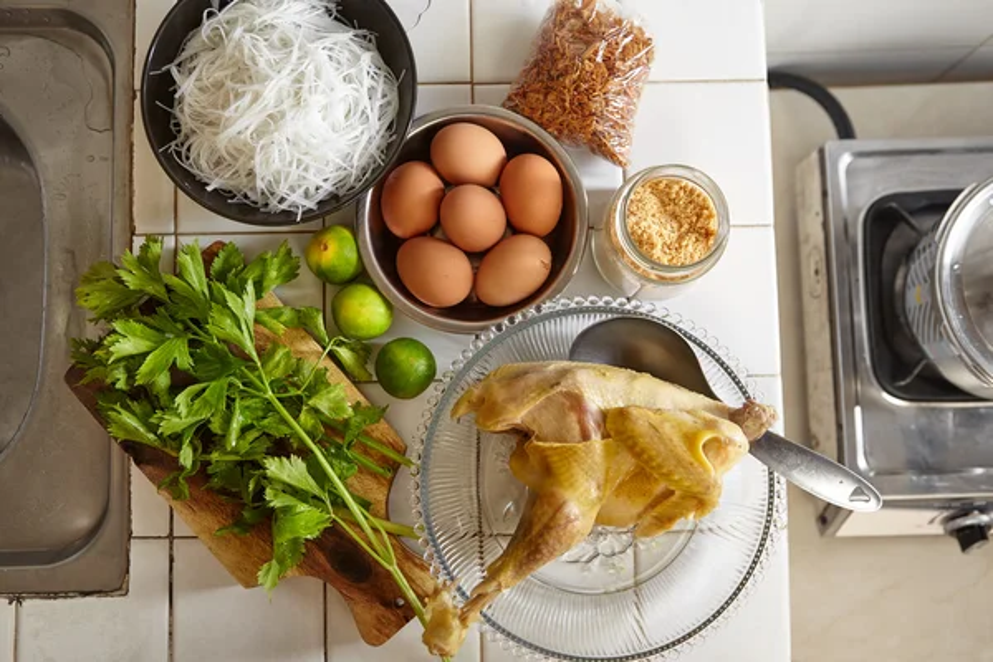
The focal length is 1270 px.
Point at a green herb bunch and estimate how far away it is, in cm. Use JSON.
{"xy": [235, 394], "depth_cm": 78.4}
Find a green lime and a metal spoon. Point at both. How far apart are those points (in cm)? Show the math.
Green lime: at (404, 368), depth ≈ 83.6 cm
Metal spoon: at (689, 374), depth ≈ 81.1 cm
Gap in the image plane ≈ 18.4 cm
Depth gap = 83.6 - 81.1 = 2.5 cm
Total distance = sqrt(gap in the image plane^2 + depth gap^2) = sqrt(18.4^2 + 2.5^2) = 18.6 cm
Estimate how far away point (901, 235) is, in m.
1.000
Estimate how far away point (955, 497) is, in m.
0.981
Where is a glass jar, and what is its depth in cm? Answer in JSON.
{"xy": [639, 263], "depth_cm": 81.4}
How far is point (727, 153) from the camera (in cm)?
89.2
